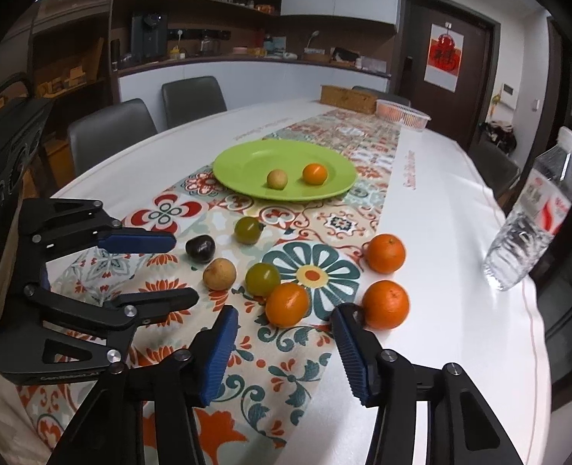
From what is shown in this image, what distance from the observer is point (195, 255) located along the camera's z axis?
7.84 inches

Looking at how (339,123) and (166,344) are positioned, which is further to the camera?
(339,123)

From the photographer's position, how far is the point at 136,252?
142 mm

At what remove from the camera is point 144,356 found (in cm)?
13.4

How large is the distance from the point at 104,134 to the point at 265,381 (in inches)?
38.38

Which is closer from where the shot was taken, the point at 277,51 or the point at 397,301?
the point at 397,301

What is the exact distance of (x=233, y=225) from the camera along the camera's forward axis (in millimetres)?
255

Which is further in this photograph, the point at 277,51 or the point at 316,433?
the point at 277,51

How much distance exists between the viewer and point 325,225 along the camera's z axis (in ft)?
0.870

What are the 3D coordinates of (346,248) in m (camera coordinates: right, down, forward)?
(0.064, 0.016, 0.240)

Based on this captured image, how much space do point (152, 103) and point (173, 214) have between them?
98.2 cm

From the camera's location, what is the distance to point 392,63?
1.519 m

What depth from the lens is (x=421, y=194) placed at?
14.06 inches

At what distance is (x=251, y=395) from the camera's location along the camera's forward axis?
4.91 inches

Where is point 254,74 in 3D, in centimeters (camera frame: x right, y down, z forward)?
(-22.7, -114.3, 140.5)

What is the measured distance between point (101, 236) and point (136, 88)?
1.071 meters

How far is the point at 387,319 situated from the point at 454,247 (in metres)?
0.192

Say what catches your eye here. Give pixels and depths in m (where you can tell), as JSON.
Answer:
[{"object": "wooden box", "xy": [348, 98], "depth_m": 0.909}, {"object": "water bottle", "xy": [529, 217]}, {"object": "dark plum", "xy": [200, 248], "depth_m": 0.200}, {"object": "green plate", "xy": [244, 167], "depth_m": 0.353}, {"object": "tan fruit", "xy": [220, 274], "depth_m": 0.175}]
